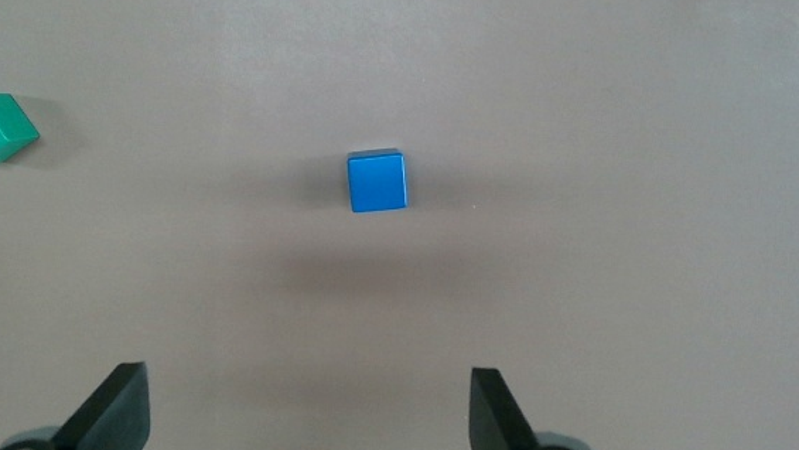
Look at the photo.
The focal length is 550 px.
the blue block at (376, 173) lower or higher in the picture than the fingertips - Higher.
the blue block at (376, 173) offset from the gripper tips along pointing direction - 33 centimeters.
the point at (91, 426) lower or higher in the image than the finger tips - Lower.
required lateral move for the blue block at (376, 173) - Right.
